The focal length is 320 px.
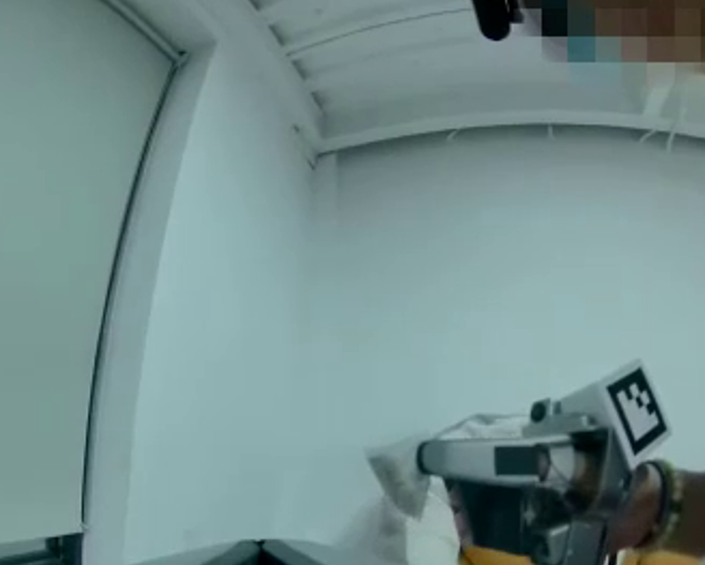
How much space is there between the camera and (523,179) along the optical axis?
1.830 metres

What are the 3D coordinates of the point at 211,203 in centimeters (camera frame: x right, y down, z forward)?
(-48.4, -30.7, 111.3)

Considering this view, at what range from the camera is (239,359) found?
1169mm

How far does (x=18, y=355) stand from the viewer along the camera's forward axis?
20.59 inches

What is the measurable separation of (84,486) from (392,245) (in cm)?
178.4

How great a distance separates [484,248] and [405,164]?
0.688m

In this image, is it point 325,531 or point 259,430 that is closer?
point 259,430

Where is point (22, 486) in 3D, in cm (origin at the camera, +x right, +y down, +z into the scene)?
(-82.8, 49.3, 43.0)

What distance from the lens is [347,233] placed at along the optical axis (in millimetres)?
1963

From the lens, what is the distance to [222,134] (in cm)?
122.2

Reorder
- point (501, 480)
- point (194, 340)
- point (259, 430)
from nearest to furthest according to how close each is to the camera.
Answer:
point (501, 480)
point (194, 340)
point (259, 430)

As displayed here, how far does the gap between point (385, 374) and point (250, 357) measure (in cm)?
70.9

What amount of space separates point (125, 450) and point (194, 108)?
1200 mm

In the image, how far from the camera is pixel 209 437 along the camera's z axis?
0.944m

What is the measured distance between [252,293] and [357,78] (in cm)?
139.1

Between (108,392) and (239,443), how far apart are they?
22.72 inches

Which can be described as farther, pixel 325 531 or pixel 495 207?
pixel 495 207

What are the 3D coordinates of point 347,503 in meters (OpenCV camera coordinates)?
(0.034, 1.086, 1.402)

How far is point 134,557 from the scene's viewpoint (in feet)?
1.774

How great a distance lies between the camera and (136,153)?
101.9 cm

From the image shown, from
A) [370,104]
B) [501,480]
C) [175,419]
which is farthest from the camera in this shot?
[370,104]

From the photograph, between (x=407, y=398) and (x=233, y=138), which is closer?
(x=233, y=138)

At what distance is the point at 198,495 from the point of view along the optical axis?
2.765 ft
